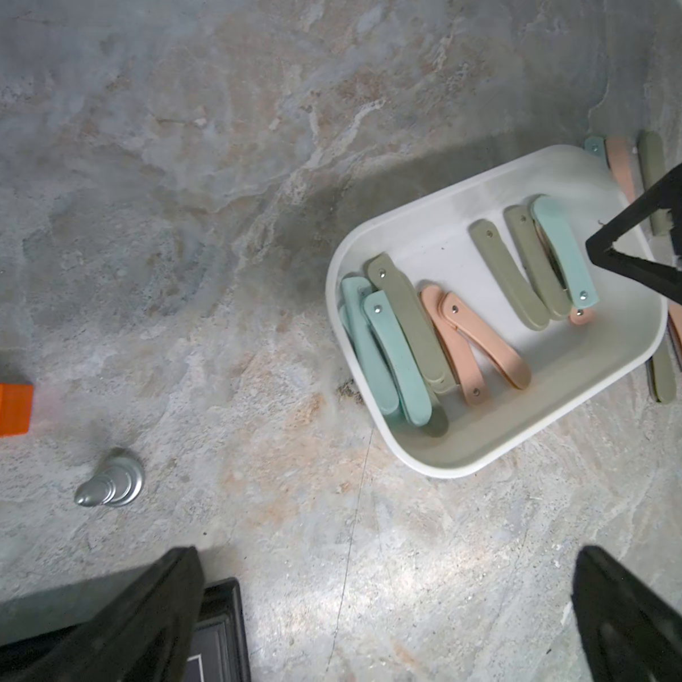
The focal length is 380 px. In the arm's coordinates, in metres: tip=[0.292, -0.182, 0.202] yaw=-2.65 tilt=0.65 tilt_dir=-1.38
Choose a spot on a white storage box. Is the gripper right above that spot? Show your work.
White storage box: pixel (577, 358)
Spot straight below the gripper: (325, 461)
Error right in the picture ≈ 0.210 m
Error up in the picture ≈ 0.074 m
Picture right, in the arm's axes = (cos(yaw), sin(yaw)) = (cos(-2.65), sin(-2.65)) = (-0.882, -0.472)
Picture up, in the arm's axes = (-sin(yaw), cos(yaw)) = (0.472, -0.882)
Move = error right × picture right + error up × picture up = 0.210 × (-0.882, -0.472) + 0.074 × (0.472, -0.882) = (-0.150, -0.164) m
New position = tip + move = (0.292, -0.182) + (-0.150, -0.164) = (0.142, -0.346) m
Length of the move = √((-0.150)² + (-0.164)²) = 0.222 m
Lined up (within 0.02 m)? 0.222 ≥ 0.02, so no
